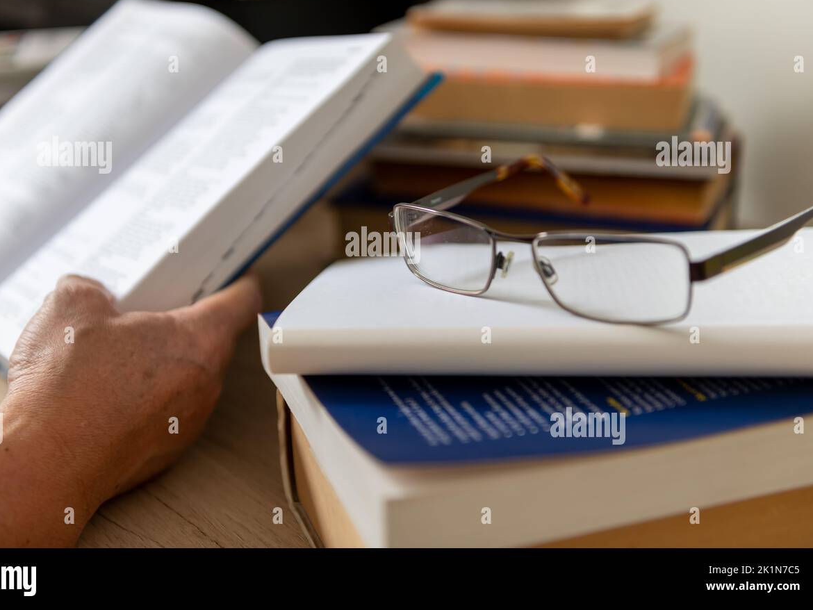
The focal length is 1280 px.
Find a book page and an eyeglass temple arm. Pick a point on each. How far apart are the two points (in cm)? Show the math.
Book page: pixel (195, 183), depth ≈ 58.8 cm
Eyeglass temple arm: pixel (503, 174), depth ≈ 59.6 cm
Offset in the image plane ≈ 14.2 cm
Depth offset = 59.6 - 58.8 = 0.8 cm
Distance = sqrt(offset in the image plane^2 + depth offset^2) = sqrt(14.2^2 + 0.8^2) = 14.2 cm
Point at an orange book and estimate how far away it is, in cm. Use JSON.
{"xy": [563, 99], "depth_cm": 70.1}
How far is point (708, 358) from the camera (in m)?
0.450
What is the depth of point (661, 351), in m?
0.449
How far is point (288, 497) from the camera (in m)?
0.516
